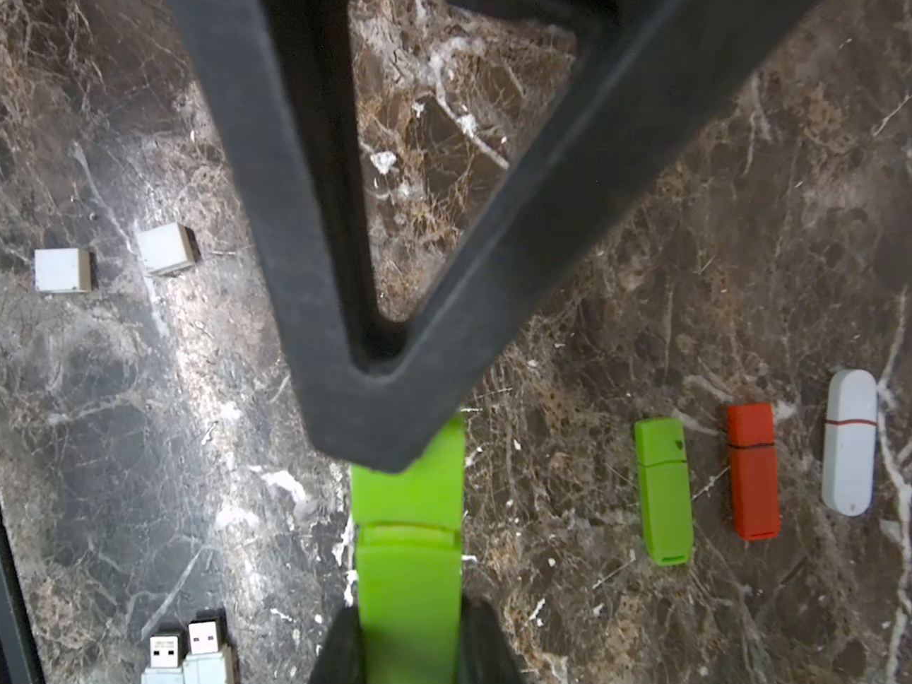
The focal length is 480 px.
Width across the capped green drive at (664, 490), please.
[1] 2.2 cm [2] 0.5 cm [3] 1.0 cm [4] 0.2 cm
1
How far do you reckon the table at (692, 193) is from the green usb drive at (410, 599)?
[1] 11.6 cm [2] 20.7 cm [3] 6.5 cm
2
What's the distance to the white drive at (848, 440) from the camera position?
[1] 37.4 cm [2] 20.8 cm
2
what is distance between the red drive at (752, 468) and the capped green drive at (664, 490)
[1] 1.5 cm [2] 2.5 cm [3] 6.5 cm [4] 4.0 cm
4
